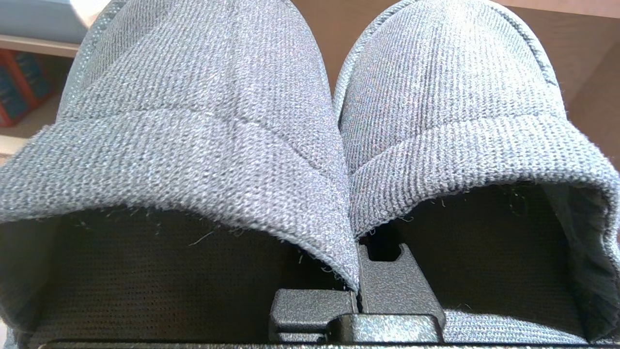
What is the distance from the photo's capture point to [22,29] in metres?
0.647

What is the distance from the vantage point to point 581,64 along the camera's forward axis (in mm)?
1015

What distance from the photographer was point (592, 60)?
1000 millimetres

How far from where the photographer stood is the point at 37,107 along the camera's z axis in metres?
1.023

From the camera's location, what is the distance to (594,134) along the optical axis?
3.209 ft

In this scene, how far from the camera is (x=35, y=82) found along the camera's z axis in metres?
1.033

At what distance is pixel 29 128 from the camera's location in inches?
37.81
